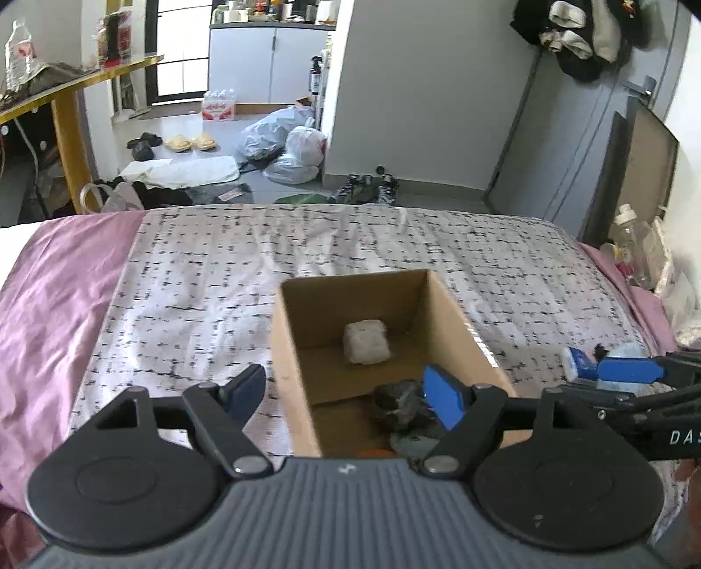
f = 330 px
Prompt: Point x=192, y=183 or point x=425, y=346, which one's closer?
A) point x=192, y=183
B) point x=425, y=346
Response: B

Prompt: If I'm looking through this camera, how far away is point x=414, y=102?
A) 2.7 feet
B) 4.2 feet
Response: B

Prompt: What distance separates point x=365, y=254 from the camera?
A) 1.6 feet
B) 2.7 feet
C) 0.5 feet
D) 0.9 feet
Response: A

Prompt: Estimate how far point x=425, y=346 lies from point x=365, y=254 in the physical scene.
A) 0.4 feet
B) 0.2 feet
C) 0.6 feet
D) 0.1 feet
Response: C

